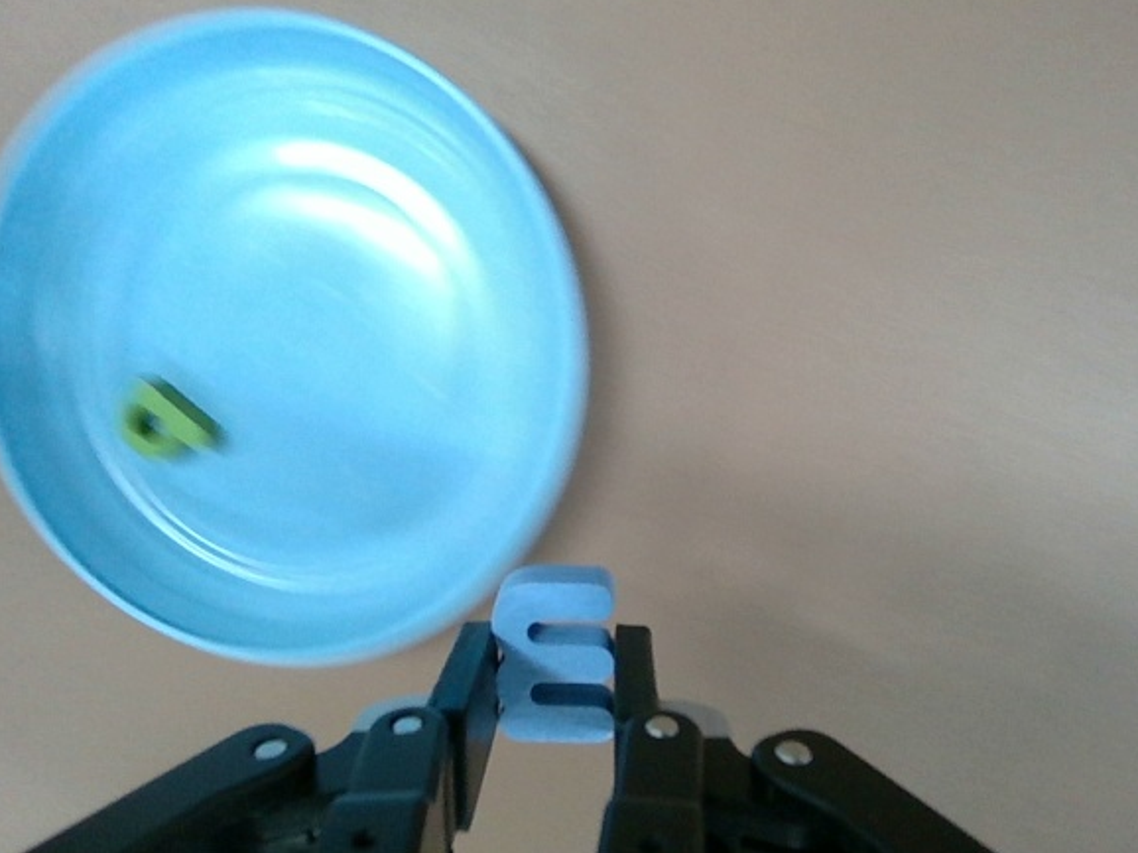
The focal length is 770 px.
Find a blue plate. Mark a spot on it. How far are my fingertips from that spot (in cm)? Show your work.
Where the fingertips would meet: pixel (552, 697), depth ≈ 16.4 cm
Blue plate: pixel (282, 329), depth ≈ 25.3 cm
Forward = object depth - fingertip depth = 25.3 - 16.4 = 8.9 cm
Right of the fingertips ≈ -9.5 cm
Down from the fingertips ≈ -8.8 cm
Straight-line distance = sqrt(forward^2 + right^2 + down^2) = sqrt(8.9^2 + (-9.5)^2 + (-8.8)^2) = 15.7 cm
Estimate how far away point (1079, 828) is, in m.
0.252
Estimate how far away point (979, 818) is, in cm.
25.5
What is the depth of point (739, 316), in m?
0.242
